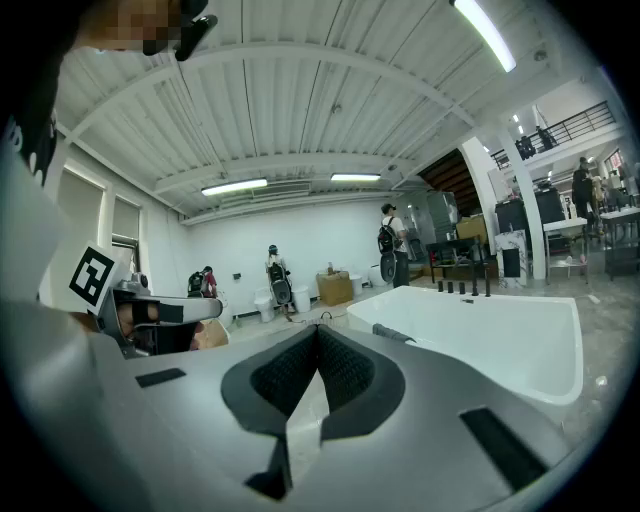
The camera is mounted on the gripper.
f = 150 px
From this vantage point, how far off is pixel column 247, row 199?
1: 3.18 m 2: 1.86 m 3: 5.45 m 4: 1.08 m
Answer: 1
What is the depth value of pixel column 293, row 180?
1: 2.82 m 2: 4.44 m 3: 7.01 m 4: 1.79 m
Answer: 1
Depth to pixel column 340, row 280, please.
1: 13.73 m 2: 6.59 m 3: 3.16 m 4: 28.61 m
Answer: 3
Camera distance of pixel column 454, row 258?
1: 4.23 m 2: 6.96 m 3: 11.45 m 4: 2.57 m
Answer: 4
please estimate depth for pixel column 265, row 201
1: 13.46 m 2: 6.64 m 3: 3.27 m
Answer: 3
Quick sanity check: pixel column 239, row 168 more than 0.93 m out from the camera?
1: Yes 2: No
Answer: 1
